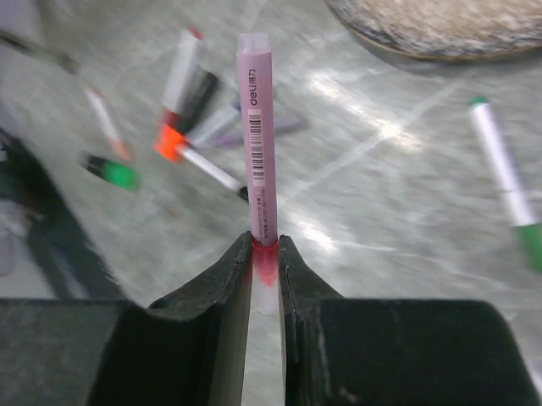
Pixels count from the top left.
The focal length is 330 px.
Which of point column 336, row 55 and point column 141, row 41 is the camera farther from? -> Of point column 336, row 55 and point column 141, row 41, the one with the larger depth is point column 141, row 41.
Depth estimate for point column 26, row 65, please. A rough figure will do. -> The distance between the lens and point column 26, row 65 is 0.59 meters.
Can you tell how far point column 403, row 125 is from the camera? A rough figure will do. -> The picture puts point column 403, row 125 at a depth of 0.26 meters.
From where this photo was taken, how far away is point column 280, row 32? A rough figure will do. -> The estimated depth of point column 280, row 32 from the camera is 0.32 meters.
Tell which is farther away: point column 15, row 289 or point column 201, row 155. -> When point column 15, row 289 and point column 201, row 155 are compared by camera distance, the farther is point column 15, row 289.
